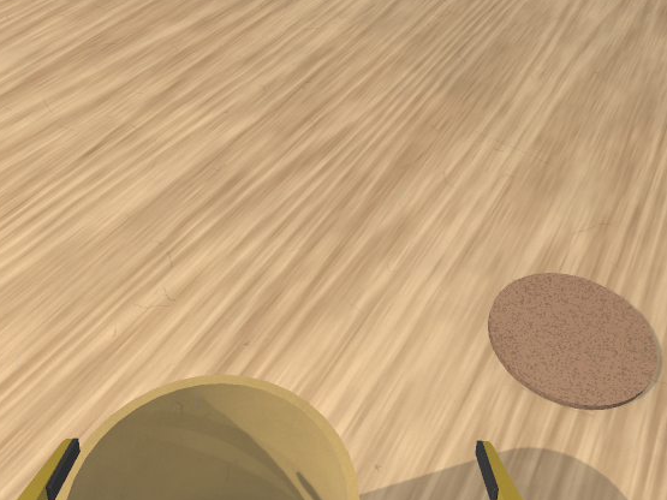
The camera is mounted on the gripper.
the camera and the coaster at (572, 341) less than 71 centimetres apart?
Yes

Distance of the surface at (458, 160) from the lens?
~45.2 centimetres

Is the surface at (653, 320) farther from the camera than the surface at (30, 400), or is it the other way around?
The surface at (653, 320)

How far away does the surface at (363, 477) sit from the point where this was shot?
~29.0 centimetres

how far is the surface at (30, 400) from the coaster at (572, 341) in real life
~26.6 centimetres

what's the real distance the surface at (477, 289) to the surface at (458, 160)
~11.6 centimetres

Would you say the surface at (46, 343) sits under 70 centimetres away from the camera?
Yes

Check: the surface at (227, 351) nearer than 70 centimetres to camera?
Yes

